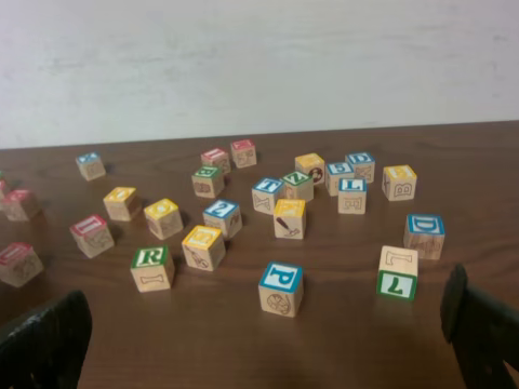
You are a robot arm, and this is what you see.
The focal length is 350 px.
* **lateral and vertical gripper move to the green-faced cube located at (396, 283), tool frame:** Right: 11 centimeters, down: 12 centimeters
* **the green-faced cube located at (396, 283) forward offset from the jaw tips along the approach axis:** 16 centimeters
